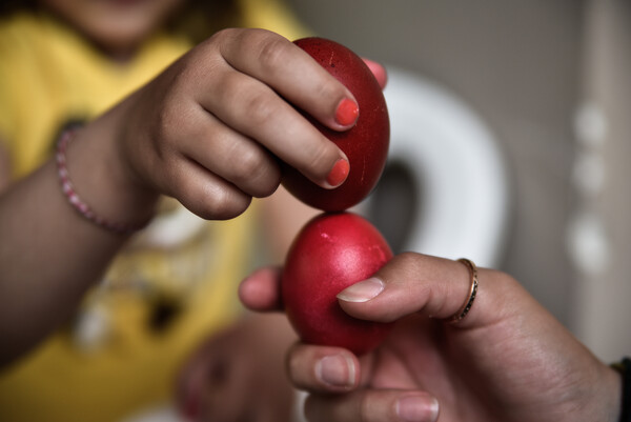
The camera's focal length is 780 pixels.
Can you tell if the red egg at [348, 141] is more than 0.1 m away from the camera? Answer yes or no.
Yes.
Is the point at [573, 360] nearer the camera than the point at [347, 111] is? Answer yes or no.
No.
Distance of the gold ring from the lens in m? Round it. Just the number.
0.25
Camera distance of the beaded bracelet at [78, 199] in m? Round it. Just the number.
0.28
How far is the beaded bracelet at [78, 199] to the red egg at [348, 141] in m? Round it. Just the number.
0.11
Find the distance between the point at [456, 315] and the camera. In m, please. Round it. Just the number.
0.25
